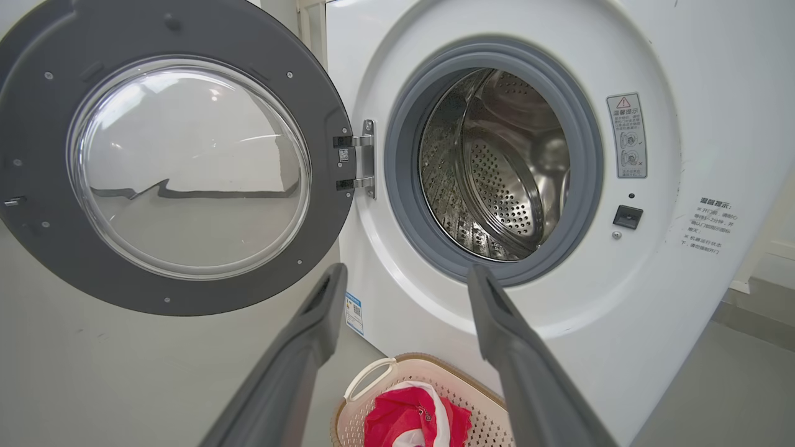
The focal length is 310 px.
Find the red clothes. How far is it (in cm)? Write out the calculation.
Position in the image: (413, 419)
Endpoints: (368, 413), (471, 413)
Apparent size = 471 - 368 = 103 px
True size: about 18.1 cm
Depth = focal length * true size / apparent size = 310 * 18.1 / 103 = 54.5 cm
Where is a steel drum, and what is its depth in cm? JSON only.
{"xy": [497, 168], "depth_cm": 80.3}
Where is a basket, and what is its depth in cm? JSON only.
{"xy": [384, 379], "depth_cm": 56.2}
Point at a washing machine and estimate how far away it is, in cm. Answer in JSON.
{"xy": [683, 154], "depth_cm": 26.0}
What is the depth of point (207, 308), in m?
0.515
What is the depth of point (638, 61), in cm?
27.2
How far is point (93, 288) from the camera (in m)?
0.420
